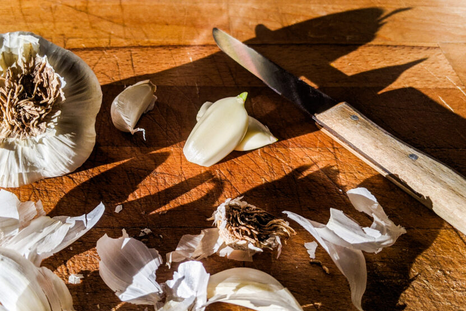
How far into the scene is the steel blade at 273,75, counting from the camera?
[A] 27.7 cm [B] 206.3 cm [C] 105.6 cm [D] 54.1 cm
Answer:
A
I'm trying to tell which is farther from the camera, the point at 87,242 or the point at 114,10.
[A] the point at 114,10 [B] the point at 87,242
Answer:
A
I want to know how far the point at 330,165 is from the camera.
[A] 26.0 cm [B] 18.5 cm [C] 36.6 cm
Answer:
A
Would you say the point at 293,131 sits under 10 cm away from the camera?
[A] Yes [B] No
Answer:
B
